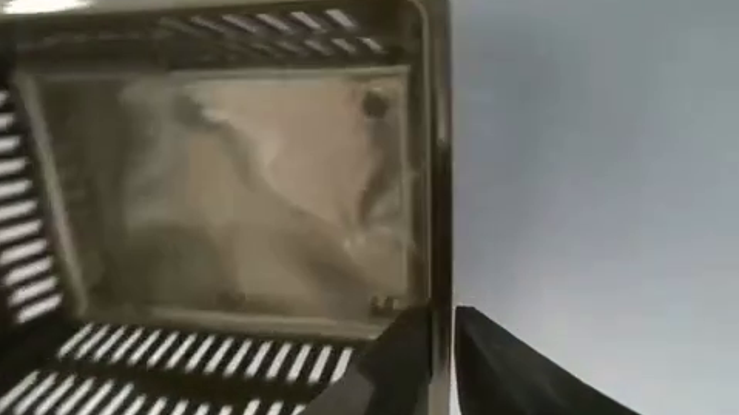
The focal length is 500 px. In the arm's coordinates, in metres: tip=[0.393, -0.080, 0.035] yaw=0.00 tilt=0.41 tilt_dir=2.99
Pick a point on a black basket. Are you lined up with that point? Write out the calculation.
Black basket: pixel (210, 196)
Going straight down, the gripper lands at: (492, 272)
Error right in the picture ≈ -0.099 m
Error up in the picture ≈ 0.017 m
Picture right, in the arm's axes = (cos(yaw), sin(yaw)) = (cos(0.00), sin(0.00)) = (1.000, 0.000)
Picture up, in the arm's axes = (-sin(yaw), cos(yaw)) = (0.000, 1.000)
Move = error right * picture right + error up * picture up = -0.099 * (1.000, 0.000) + 0.017 * (0.000, 1.000) = (-0.099, 0.017) m
Goal = tip + move = (0.393, -0.080) + (-0.099, 0.017) = (0.294, -0.063) m
Distance to move = sqrt((-0.099)^2 + 0.017^2) = 0.100 m
Lined up (within 0.02 m)? 0.100 >= 0.02, so no
